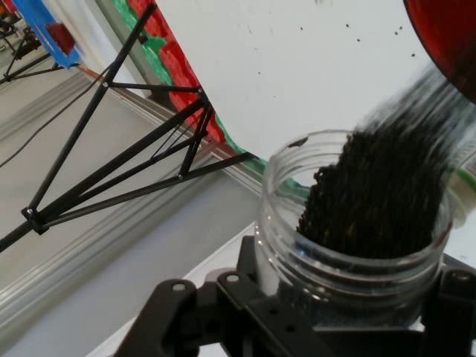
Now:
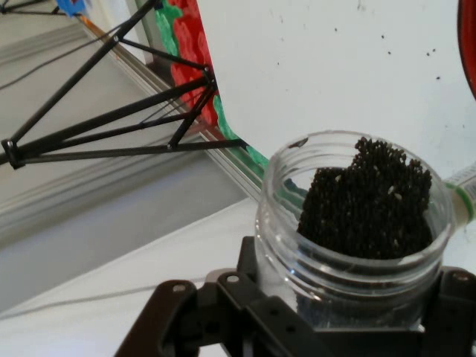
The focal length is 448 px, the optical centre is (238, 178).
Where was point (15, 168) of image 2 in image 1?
[40, 234]
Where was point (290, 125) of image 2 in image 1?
[288, 130]
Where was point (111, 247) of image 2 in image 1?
[150, 286]
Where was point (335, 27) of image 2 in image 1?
[300, 26]
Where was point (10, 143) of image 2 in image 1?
[30, 211]
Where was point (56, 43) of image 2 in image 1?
[63, 97]
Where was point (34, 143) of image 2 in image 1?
[53, 204]
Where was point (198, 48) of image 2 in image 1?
[188, 72]
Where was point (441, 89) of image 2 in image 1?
[417, 66]
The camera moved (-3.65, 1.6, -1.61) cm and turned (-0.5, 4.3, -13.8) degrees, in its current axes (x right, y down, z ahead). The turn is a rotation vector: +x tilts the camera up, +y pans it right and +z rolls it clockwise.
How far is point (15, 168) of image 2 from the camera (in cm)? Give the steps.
Match in image 1: (40, 234)
Lens distortion: small
With the camera's turn undone = (40, 234) rotated by (0.5, -4.3, 13.8) degrees = (-9, 177)
Parallax in x = -9 − 15 = -24 px
Pixels from centre = -9 − 238 = -247 px
Depth = (focal length × move right − pixels from centre × move ahead) ÷ parallax = (448 × (-3.65) − (-247) × (-1.61)) ÷ (-24) = (-1635.2 − 397.67) ÷ (-24) = -2032.87 ÷ (-24) = 84.7 cm
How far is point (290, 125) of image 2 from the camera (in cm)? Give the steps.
Match in image 1: (288, 130)
Lens distortion: small
With the camera's turn undone = (288, 130) rotated by (0.5, -4.3, 13.8) degrees = (265, 136)
Parallax in x = 265 − 290 = -25 px
Pixels from centre = 265 − 238 = 27 px
Depth = (focal length × move right − pixels from centre × move ahead) ÷ parallax = (448 × (-3.65) − 27 × (-1.61)) ÷ (-25) = (-1635.2 − (-43.47)) ÷ (-25) = -1591.73 ÷ (-25) = 63.7 cm
